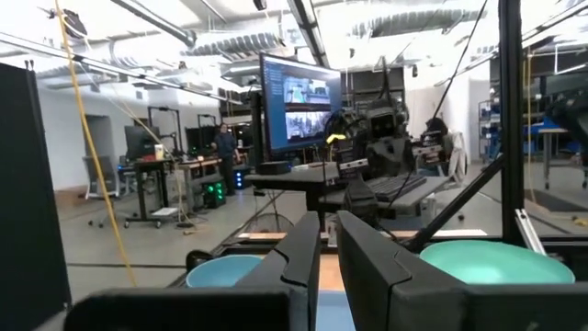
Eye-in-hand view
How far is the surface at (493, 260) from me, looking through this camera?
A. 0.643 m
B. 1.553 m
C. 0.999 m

A

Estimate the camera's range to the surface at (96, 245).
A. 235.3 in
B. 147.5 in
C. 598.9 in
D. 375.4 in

B

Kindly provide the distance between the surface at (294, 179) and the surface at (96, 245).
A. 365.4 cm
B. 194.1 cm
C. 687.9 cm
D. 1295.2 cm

A

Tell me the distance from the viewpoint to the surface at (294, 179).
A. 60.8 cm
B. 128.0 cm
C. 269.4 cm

B

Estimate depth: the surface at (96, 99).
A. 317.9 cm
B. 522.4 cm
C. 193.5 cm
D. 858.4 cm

B

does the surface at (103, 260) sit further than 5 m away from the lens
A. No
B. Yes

A

